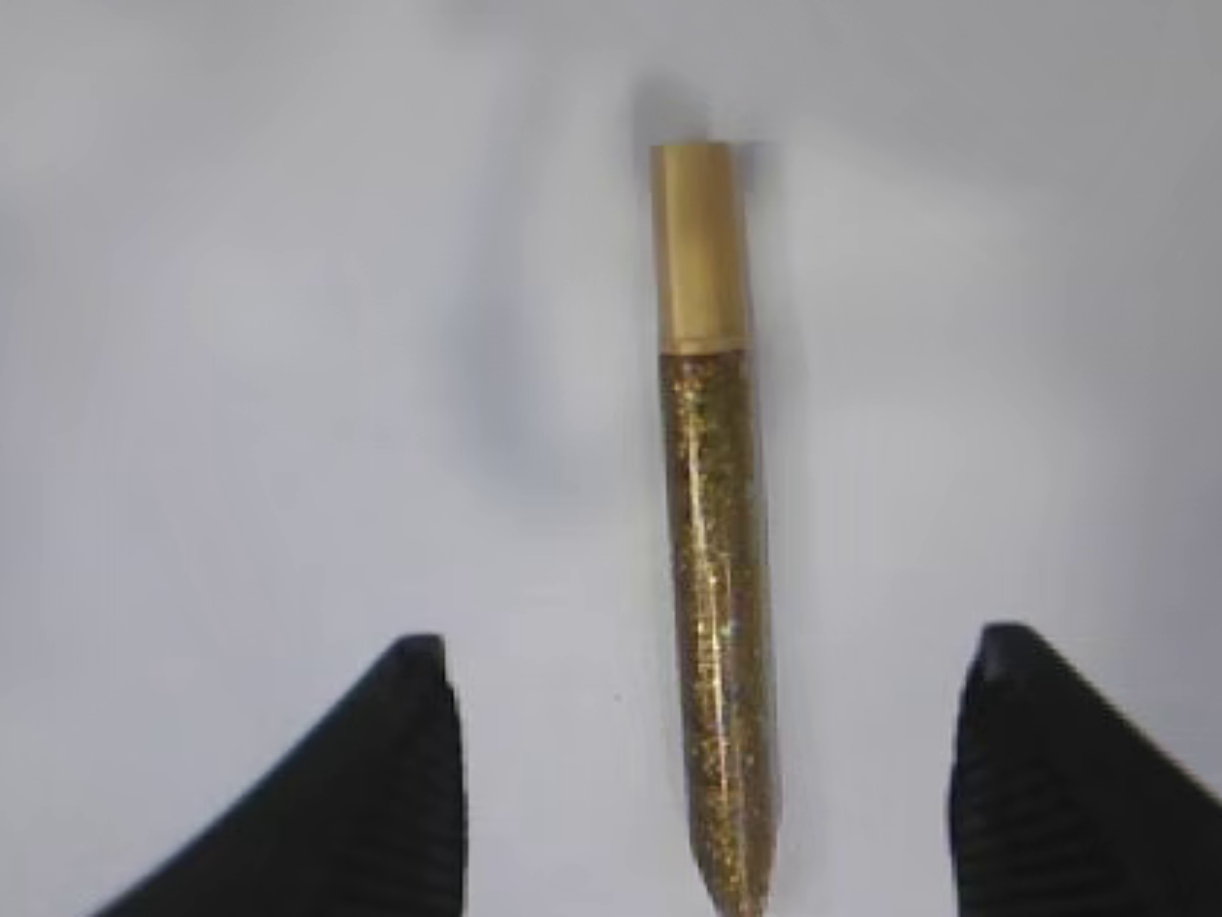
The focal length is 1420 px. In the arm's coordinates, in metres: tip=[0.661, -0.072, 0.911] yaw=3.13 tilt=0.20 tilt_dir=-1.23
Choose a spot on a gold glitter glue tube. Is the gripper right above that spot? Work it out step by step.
Gold glitter glue tube: at (711, 432)
Where the gripper would land: (734, 385)
Offset right in the picture ≈ -0.003 m
Offset up in the picture ≈ -0.007 m
Picture right, in the arm's axes = (cos(yaw), sin(yaw)) = (cos(3.13), sin(3.13)) = (-1.000, 0.012)
Picture up, in the arm's axes = (-sin(yaw), cos(yaw)) = (-0.012, -1.000)
Move = offset right × picture right + offset up × picture up = -0.003 × (-1.000, 0.012) + (-0.007) × (-0.012, -1.000) = (0.003, 0.007) m
Goal = tip + move = (0.661, -0.072) + (0.003, 0.007) = (0.664, -0.065) m
Distance to move = √(0.003² + 0.007²) = 0.008 m
Lined up (within 0.02 m)? 0.008 < 0.02, so yes
